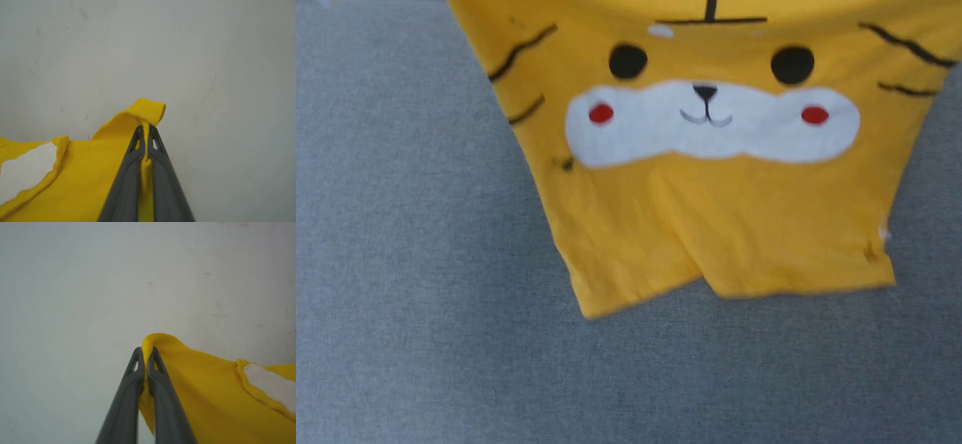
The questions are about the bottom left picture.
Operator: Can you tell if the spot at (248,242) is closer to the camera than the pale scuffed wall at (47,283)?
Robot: yes
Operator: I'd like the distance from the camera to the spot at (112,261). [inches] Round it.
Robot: about 13 inches
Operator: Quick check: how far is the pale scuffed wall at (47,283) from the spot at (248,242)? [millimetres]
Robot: about 459 millimetres
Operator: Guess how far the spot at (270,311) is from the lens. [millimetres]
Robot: about 317 millimetres
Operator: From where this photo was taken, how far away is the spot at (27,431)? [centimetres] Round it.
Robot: about 43 centimetres
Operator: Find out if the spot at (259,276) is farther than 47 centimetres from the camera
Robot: no
